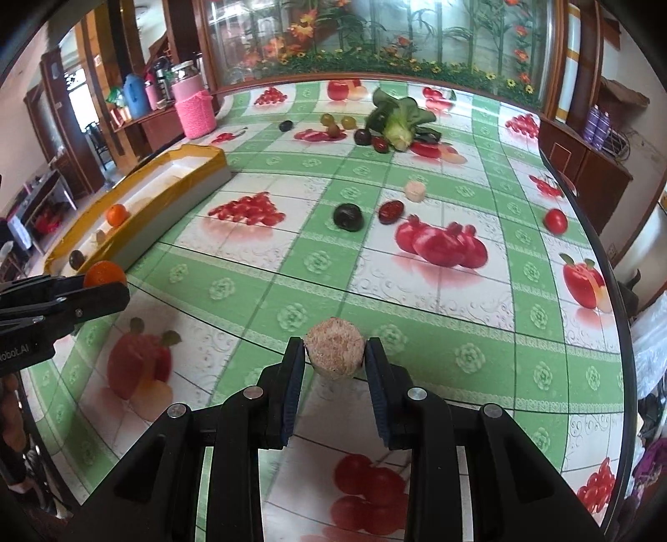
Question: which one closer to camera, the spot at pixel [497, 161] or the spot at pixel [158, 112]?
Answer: spot at pixel [497, 161]

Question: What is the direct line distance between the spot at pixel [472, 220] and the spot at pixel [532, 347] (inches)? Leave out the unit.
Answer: 5.5

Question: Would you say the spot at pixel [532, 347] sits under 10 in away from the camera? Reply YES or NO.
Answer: YES.

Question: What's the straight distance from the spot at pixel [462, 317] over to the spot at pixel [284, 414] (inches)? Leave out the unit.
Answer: 5.7

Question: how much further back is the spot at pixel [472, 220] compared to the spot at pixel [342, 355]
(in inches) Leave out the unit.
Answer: 4.6

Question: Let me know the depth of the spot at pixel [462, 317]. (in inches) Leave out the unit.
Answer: 6.5

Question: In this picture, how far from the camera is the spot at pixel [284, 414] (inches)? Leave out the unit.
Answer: 2.8

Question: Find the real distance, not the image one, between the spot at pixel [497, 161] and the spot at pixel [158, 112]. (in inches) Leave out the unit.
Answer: 67.6

